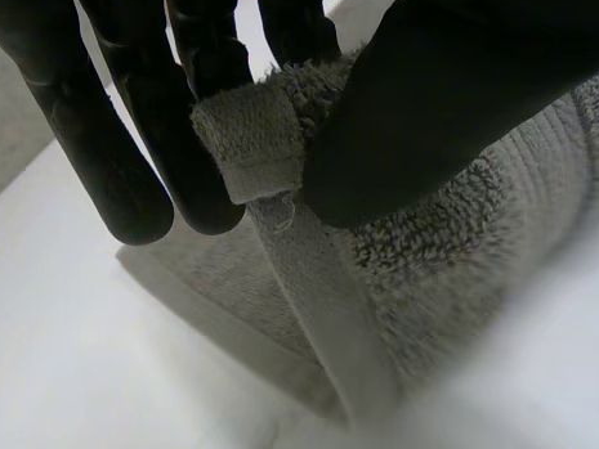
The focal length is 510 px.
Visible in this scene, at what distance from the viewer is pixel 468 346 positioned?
8.20 inches

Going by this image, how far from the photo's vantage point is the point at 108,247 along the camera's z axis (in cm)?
40.6

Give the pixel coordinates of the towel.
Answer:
[254,137]

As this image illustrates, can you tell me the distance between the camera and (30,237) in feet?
1.640

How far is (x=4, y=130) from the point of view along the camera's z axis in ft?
2.015

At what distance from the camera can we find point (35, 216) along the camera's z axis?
52.7cm

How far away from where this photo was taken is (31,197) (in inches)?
22.28

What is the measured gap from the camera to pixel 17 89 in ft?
2.004

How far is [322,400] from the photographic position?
0.745 ft
